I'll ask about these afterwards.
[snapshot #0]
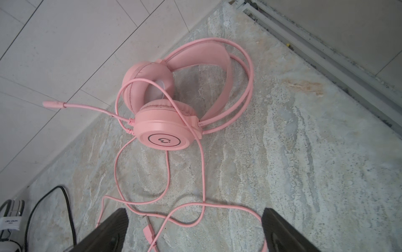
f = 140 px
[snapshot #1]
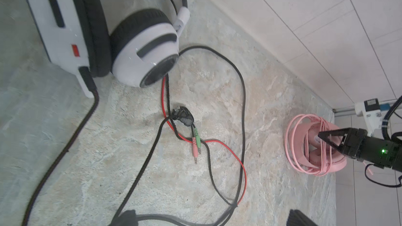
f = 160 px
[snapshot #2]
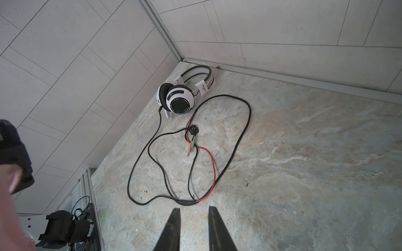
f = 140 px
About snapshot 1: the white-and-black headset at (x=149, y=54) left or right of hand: Left
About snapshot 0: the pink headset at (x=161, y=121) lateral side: Left
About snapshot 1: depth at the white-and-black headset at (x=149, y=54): 185 mm
